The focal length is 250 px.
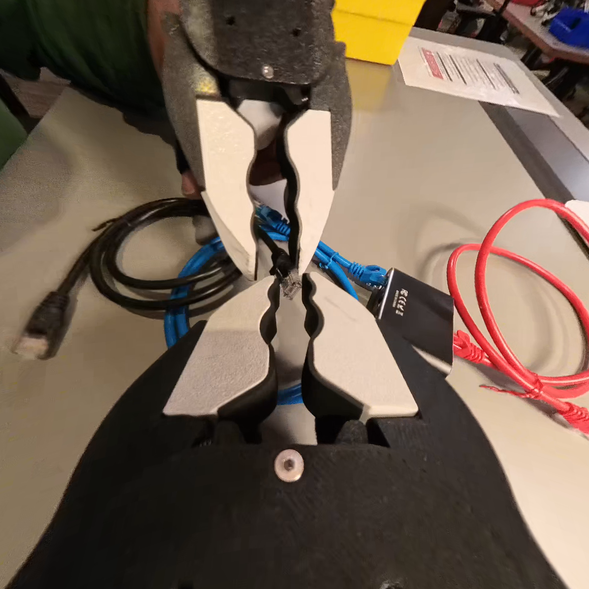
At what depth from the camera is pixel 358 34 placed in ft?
1.24

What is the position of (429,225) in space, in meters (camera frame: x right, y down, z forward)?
(0.139, -0.070, 0.253)

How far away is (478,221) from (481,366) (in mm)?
166

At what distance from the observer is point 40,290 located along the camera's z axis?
16.7cm

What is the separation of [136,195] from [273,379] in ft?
0.74

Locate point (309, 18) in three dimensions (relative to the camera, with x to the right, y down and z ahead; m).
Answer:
(0.008, -0.134, 0.120)

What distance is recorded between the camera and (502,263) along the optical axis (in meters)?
0.24

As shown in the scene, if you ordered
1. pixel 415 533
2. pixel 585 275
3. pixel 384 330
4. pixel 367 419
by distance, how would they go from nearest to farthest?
pixel 415 533, pixel 367 419, pixel 384 330, pixel 585 275

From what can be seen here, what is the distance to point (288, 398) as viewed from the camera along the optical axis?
15.1cm

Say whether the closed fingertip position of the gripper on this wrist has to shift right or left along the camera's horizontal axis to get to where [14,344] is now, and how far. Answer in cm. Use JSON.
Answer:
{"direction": "left", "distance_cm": 16.8}

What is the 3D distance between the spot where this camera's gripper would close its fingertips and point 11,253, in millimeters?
203

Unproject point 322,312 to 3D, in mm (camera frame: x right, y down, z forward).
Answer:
(11, 7, 98)

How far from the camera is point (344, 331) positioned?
89mm

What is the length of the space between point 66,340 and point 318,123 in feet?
0.65

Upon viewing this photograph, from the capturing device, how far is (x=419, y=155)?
0.31 m

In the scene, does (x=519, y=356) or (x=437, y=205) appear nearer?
(x=519, y=356)

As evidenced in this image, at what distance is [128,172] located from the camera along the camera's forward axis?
0.746 feet

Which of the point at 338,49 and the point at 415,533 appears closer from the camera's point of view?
the point at 415,533

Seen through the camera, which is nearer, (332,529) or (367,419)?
(332,529)

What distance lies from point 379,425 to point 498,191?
362mm

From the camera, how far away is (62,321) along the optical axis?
0.516 ft

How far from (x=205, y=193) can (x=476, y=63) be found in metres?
0.67

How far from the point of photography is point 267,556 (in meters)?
0.04

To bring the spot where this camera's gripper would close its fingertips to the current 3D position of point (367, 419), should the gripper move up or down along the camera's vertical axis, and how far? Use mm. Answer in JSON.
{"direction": "down", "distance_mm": 40}

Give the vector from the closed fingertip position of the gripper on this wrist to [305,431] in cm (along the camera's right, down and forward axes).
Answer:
(0.8, 9.2, 0.6)

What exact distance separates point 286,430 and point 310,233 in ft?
0.39

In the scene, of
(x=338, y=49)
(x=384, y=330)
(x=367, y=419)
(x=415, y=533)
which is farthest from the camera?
(x=338, y=49)
